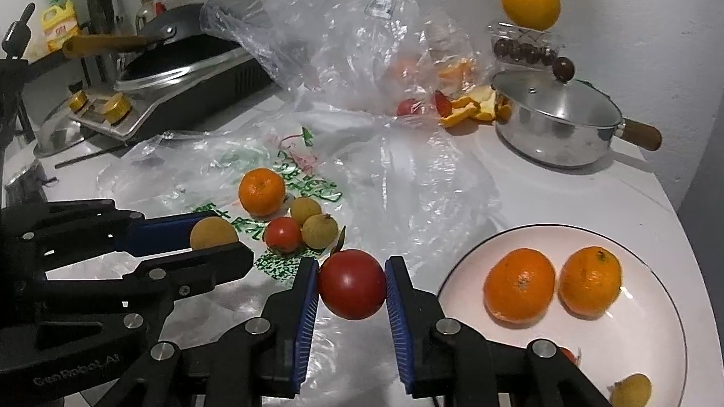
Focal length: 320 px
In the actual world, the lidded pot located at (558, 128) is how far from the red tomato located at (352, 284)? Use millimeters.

273 millimeters

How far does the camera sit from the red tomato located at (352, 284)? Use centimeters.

10.7 centimeters

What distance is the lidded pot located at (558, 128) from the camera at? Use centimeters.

26.4 centimeters

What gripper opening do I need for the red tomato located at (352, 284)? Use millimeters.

26 millimeters

